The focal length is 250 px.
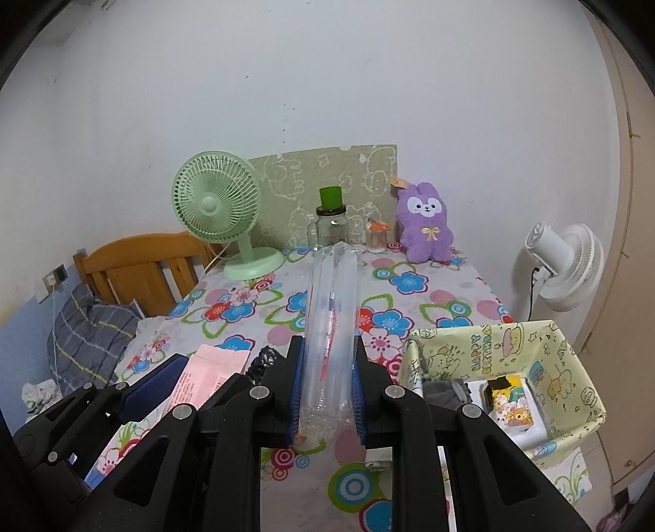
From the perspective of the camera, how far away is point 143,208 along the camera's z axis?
71.3cm

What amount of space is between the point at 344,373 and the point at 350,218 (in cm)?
64.5

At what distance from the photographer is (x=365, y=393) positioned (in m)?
0.080

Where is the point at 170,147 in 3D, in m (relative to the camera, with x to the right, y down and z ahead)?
(-0.494, -0.424, 0.612)

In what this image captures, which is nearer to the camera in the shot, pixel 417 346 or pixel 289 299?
pixel 417 346

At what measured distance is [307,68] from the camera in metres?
0.494

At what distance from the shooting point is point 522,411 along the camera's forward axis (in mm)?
184

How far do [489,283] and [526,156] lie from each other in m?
0.461

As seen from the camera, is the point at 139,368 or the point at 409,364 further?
the point at 139,368

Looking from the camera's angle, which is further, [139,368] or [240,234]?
[240,234]

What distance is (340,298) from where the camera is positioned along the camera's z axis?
12.1 cm

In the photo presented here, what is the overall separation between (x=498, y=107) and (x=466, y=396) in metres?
0.766

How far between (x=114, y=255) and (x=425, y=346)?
1.151 meters

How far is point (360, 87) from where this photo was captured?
0.514 m

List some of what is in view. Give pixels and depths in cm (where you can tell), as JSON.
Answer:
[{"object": "white fan", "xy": [567, 262]}, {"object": "black crumpled bag", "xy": [264, 359]}, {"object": "long clear plastic pouch", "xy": [333, 303]}, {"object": "pink packet", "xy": [208, 373], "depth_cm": 12.9}, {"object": "yellow-green fabric box", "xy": [528, 352], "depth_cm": 22.7}]

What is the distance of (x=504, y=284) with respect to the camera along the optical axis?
0.745 meters

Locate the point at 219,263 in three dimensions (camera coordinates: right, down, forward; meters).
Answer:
(-0.325, -0.051, 0.722)

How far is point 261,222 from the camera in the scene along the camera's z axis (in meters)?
0.726
